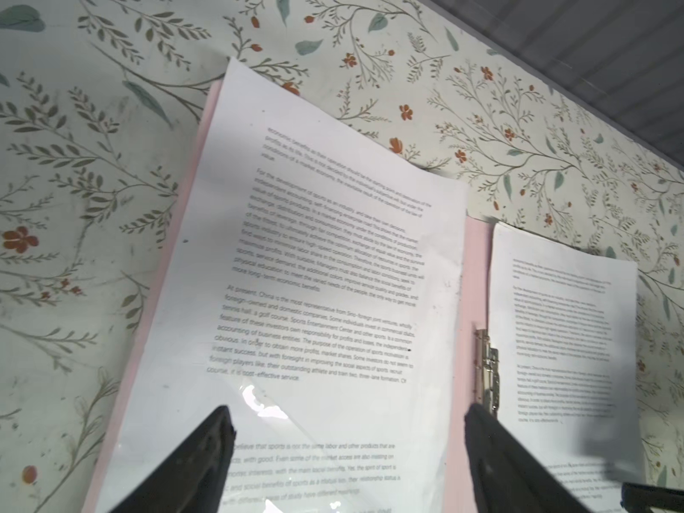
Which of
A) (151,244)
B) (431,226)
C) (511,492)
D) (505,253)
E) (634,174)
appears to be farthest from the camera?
(634,174)

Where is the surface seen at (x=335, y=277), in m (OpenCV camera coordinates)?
(-0.005, 0.016, 0.230)

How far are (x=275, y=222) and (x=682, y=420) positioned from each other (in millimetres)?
562

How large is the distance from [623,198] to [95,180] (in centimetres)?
61.4

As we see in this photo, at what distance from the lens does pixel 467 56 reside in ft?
1.129

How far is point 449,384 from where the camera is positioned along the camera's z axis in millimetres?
247

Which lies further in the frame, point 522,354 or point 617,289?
point 617,289

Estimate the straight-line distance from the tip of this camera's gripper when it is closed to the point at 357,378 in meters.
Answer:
0.132

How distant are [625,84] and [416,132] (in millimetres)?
394

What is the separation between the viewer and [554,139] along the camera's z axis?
0.380m

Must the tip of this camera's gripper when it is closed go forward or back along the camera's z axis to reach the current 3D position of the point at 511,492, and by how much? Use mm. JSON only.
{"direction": "back", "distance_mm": 26}

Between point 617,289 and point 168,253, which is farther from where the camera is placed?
point 617,289

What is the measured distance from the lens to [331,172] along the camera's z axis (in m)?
0.247

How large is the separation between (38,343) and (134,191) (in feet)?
0.312

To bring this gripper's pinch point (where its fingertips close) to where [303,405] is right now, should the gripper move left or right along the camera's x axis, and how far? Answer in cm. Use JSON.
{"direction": "left", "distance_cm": 2.8}

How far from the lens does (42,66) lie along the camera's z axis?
18.7cm

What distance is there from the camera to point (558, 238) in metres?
0.344

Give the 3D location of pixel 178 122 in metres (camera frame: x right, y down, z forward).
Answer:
(-0.118, -0.090, 0.211)

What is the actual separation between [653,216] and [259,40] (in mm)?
597

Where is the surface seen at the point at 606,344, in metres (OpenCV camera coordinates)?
(0.316, 0.098, 0.337)

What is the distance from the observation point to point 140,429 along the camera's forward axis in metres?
0.171

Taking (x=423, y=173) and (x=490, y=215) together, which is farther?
(x=490, y=215)

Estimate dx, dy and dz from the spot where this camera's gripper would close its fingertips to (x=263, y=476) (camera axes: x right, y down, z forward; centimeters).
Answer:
(-5.1, 8.2, 9.4)

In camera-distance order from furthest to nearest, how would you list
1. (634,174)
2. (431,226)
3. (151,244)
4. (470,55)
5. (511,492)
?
(634,174) → (470,55) → (431,226) → (151,244) → (511,492)

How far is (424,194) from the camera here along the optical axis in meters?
0.278

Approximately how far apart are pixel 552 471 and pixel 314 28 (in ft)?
1.486

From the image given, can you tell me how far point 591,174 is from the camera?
39.5cm
